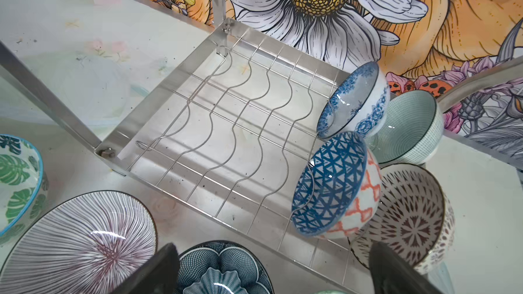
> Which direction of camera yaw, right or left, would take the white lattice bowl at <411, 223> farther from the middle of the image?
1. right
2. left
2. left
> Would the centre of the photo get closer to the blue floral bowl at <368, 116> if the blue floral bowl at <368, 116> were nudged slightly leftward?
1. yes
2. no
1. yes
